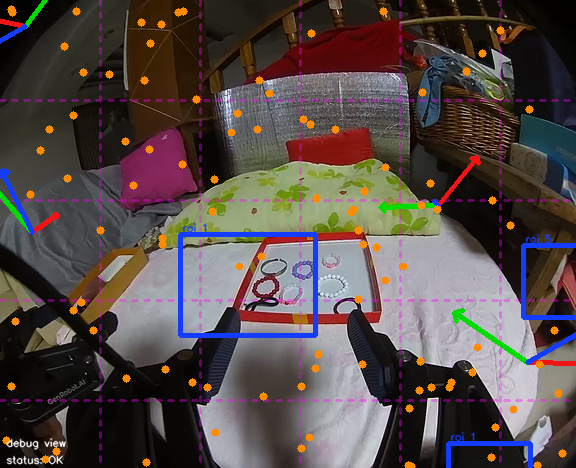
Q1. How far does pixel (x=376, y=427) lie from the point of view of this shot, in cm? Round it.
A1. About 21 cm.

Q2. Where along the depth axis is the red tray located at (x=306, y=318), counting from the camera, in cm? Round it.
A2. It's 37 cm away.

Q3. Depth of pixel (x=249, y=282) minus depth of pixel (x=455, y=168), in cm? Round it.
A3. Something like -38 cm.

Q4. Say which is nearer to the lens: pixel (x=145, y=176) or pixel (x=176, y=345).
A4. Pixel (x=176, y=345), it seems.

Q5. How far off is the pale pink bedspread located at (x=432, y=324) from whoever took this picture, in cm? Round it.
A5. It's roughly 33 cm from the lens.

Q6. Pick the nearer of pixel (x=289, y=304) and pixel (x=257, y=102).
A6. Pixel (x=289, y=304) is the nearer one.

